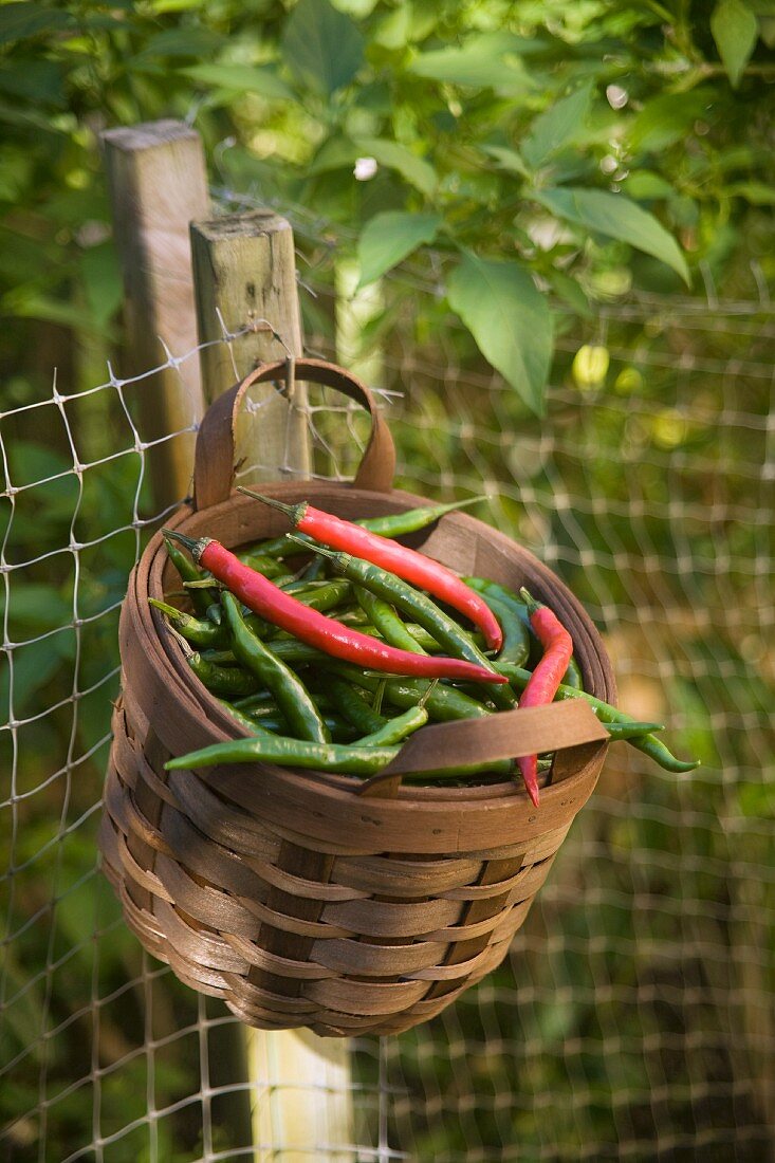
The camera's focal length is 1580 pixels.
The estimated depth of the wooden fence post seen at (161, 285) from the camera is 29 inches.
The length of the red chili pepper seen at (320, 623) is about 5 inches.
Edge to edge, the hanging basket seen at (324, 838) spans 7 inches.
